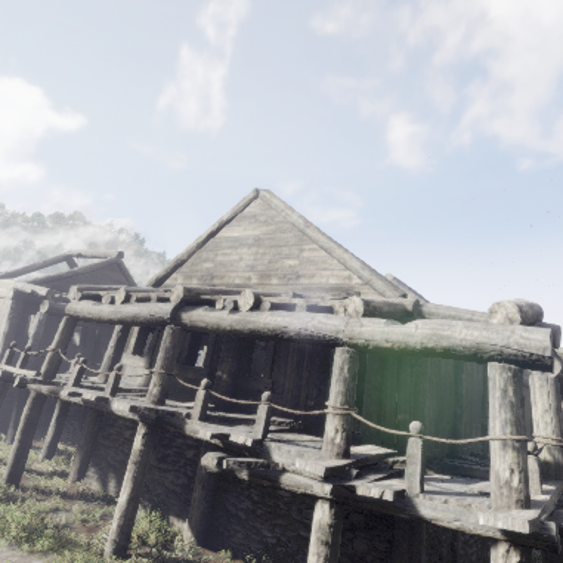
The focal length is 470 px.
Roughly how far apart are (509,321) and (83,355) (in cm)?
1904

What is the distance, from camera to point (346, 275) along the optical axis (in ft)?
36.8

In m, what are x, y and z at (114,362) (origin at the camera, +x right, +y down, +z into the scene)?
(-5.19, 2.51, 14.22)

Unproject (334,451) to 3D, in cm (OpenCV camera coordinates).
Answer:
(78, 263, 755)

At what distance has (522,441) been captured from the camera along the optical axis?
639 cm

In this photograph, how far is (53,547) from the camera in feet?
28.3

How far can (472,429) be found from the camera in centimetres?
1223

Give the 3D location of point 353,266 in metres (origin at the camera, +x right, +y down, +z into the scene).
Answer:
(1.61, -0.34, 11.10)

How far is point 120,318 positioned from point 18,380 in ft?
12.1

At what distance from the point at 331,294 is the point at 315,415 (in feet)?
8.66

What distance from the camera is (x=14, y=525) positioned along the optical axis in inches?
336

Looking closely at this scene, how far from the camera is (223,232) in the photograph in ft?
45.6

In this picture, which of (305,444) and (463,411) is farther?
(463,411)

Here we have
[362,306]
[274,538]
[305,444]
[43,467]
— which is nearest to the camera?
[362,306]

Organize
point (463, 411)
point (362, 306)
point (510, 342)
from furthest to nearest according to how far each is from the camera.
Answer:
point (463, 411)
point (362, 306)
point (510, 342)

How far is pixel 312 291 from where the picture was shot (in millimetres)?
11631

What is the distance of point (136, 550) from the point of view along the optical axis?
9.75 meters

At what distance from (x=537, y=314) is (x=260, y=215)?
7155 millimetres

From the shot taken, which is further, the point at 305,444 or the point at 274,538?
the point at 274,538

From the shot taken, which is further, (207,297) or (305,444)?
(207,297)

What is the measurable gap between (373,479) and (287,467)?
136 centimetres

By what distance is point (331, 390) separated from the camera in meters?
8.02

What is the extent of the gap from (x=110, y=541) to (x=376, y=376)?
6200 millimetres
